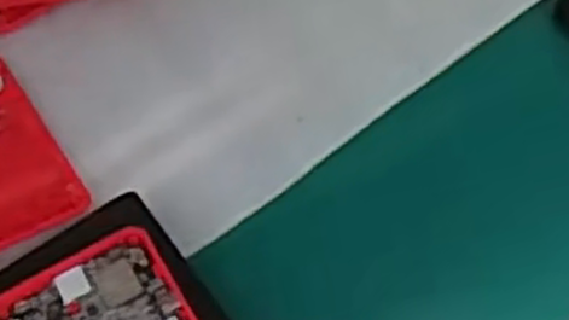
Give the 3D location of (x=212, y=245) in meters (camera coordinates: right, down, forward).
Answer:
(-0.032, 0.038, 0.429)

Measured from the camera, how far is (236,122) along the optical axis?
1.499 ft

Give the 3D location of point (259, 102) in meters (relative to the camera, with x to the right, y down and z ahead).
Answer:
(-0.012, -0.027, 0.459)

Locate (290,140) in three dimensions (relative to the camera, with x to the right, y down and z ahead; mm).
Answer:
(3, -9, 446)

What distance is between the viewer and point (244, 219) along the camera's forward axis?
43.4 centimetres

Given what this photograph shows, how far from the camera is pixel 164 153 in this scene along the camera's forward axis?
1.486 ft

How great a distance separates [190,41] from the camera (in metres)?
0.486

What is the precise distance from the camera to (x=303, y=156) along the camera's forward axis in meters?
0.442

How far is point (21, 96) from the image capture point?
0.481 metres

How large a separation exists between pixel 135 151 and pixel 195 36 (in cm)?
7.1

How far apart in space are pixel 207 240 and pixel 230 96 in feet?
0.250

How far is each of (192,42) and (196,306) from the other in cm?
14.5

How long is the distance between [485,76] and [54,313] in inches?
8.58

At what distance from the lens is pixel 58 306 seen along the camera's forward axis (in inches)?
15.77

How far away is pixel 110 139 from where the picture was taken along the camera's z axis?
45.9cm

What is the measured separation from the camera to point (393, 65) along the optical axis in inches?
17.69
